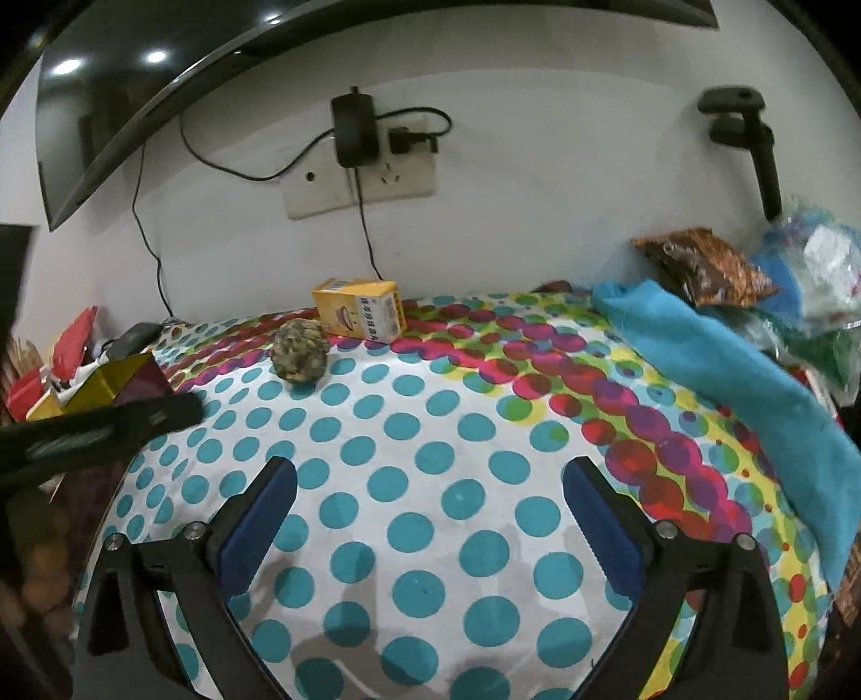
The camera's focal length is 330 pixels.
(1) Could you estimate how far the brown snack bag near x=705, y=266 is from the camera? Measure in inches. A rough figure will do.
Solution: Roughly 8in
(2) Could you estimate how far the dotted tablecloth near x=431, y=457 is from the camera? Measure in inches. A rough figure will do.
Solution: Roughly 8in
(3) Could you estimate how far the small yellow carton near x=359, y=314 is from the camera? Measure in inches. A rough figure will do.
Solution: Roughly 12in
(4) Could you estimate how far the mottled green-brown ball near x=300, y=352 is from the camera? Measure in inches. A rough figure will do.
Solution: Roughly 10in
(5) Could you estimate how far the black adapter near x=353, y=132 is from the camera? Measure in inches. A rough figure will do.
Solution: Roughly 9in
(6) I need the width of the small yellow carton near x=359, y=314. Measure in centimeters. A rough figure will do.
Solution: Roughly 6cm
